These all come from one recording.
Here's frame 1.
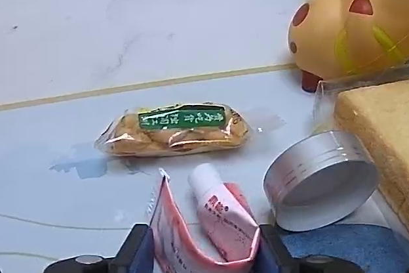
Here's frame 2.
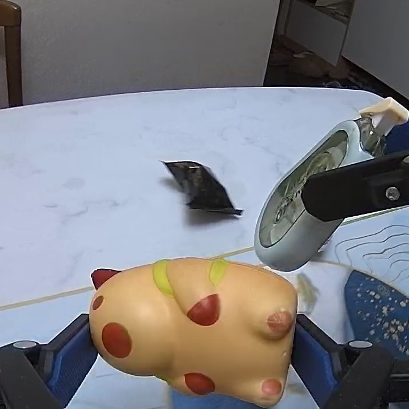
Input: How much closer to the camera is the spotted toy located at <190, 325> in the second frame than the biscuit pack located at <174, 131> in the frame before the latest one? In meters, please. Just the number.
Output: 0.066
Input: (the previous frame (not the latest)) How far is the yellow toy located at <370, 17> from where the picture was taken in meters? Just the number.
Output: 0.190
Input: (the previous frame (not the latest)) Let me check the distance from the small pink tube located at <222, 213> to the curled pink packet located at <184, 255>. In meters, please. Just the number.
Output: 0.017
